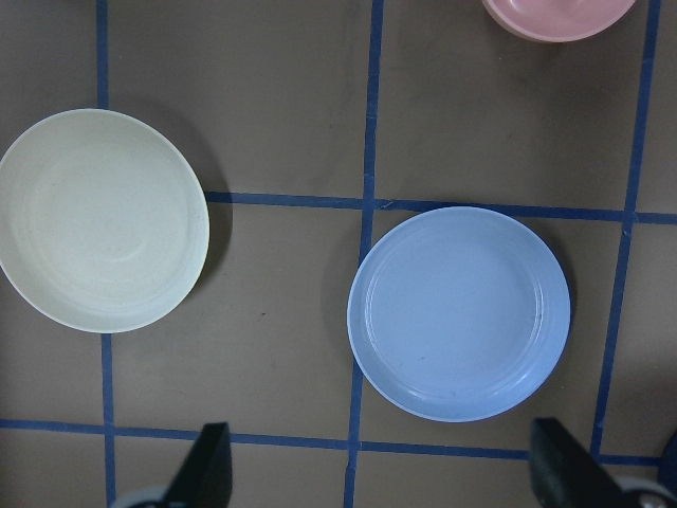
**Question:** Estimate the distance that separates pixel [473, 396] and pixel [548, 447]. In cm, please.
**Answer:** 35.6 cm

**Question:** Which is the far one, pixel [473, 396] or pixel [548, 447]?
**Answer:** pixel [473, 396]

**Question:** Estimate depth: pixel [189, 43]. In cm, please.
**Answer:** 43.9 cm

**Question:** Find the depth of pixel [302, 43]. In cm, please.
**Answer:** 43.6 cm

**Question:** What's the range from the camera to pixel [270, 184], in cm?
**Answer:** 45.6 cm

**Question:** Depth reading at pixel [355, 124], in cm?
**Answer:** 44.6 cm

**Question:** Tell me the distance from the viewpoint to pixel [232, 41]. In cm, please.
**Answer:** 43.8 cm

